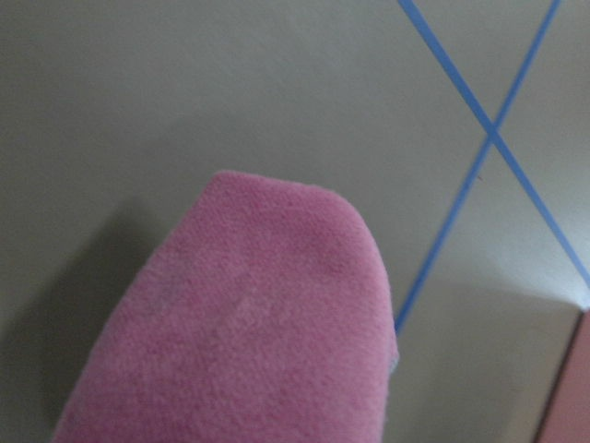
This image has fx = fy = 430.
**Question:** If I'm looking through this camera, how far away is the spot at pixel 359,121 (centimetres)? Round it. Format: JSON
**Answer:** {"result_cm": 27}

**Question:** Depth to the spot at pixel 484,19, please. [centimetres] Round it. Format: JSON
**Answer:** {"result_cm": 33}

**Question:** How far off is the spot at pixel 346,137 from whoever took this picture (centimetres)? Round it. Format: JSON
**Answer:** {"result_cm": 26}

**Question:** Assess if the spot at pixel 336,187 is at a larger distance from the camera than the spot at pixel 506,357. Format: JSON
**Answer:** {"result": false}

**Question:** The spot at pixel 287,89 to the spot at pixel 346,137, how far (centimetres)? Round it. Format: JSON
**Answer:** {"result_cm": 5}

**Question:** which of the spot at pixel 100,287 and the spot at pixel 287,89 does the camera see from farther away
Format: JSON
**Answer:** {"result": "spot at pixel 287,89"}

**Question:** How far is the spot at pixel 484,19 to the spot at pixel 359,121 (centimetres)? Round it. Format: JSON
**Answer:** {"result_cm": 15}

